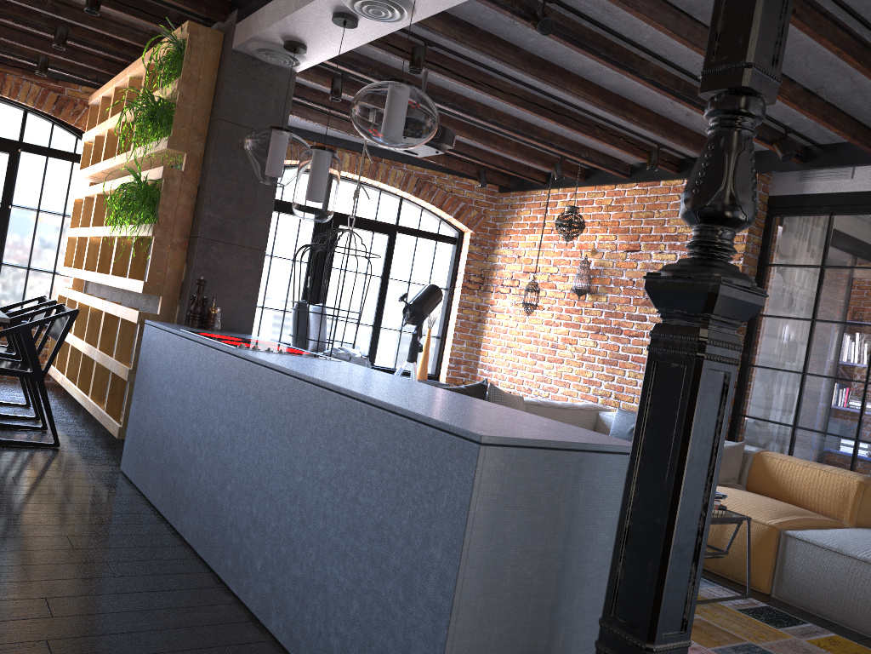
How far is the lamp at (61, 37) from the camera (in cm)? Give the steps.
Edges: (63, 26), (58, 50)
Physical size ≈ 17.0 cm
Size in pixels = √((63 − 58)² + (50 − 26)²) = 25 px
Focal length ≈ 750 px
Distance from the camera = focal length × physical size / size in pixels = 750 × 17.0 / 25 = 510.0 cm
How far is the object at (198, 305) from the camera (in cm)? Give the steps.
Edges: (200, 277), (196, 328)
Physical size ≈ 27.9 cm
Size in pixels = √((200 − 196)² + (328 − 277)²) = 51 px
Distance from the camera = focal length × physical size / size in pixels = 750 × 27.9 / 51 = 410.3 cm
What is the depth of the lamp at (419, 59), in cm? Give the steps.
Edges: (420, 45), (414, 75)
Physical size ≈ 17.7 cm
Size in pixels = √((420 − 414)² + (75 − 45)²) = 31 px
Distance from the camera = focal length × physical size / size in pixels = 750 × 17.7 / 31 = 428.2 cm
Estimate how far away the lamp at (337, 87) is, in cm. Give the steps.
Edges: (339, 73), (334, 102)
Physical size ≈ 20.7 cm
Size in pixels = √((339 − 334)² + (102 − 73)²) = 29 px
Distance from the camera = focal length × physical size / size in pixels = 750 × 20.7 / 29 = 535.3 cm
